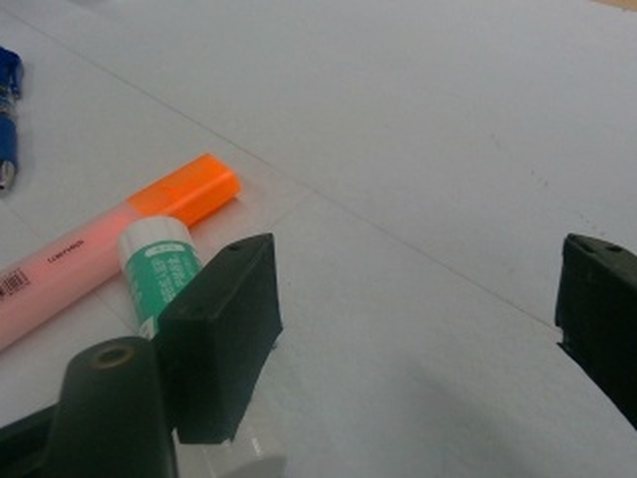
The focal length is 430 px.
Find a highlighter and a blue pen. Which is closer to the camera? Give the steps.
Highlighter: pixel (26, 293), depth ~ 14.5 cm
Blue pen: pixel (2, 60), depth ~ 25.6 cm
Comparison: 14.5 < 25.6
Closer to the camera: highlighter
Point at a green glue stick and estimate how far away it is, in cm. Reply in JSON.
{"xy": [158, 257], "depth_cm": 14.2}
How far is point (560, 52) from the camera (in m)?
0.288
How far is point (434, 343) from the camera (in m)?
0.151
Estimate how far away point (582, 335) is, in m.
0.090
